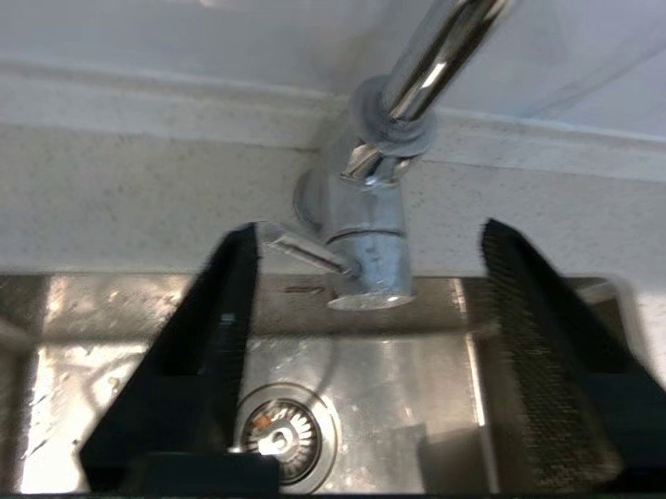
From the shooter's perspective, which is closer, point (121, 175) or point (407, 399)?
point (121, 175)

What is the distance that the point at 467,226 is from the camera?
0.37 meters

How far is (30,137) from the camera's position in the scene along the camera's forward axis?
284 millimetres

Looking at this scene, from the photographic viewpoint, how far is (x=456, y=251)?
0.36 m

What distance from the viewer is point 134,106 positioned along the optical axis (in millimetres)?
286

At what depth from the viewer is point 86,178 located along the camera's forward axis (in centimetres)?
29.0

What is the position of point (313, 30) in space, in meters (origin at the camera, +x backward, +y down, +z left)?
(-0.244, -0.118, 0.011)

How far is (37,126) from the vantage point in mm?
286

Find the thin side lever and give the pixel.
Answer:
(305, 249)

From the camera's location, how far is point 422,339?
1.835 ft

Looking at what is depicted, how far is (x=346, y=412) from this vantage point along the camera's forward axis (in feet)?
1.68

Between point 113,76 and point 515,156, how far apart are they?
30.8cm

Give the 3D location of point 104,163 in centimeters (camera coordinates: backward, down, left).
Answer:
(-29.6, -5.7, 15.0)

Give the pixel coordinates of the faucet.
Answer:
[374, 249]

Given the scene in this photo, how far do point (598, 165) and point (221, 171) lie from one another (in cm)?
33.7

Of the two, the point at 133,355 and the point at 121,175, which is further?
the point at 133,355

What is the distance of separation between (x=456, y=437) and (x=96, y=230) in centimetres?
45.2

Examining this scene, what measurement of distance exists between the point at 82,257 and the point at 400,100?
0.21 metres

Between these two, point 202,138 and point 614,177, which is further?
point 614,177
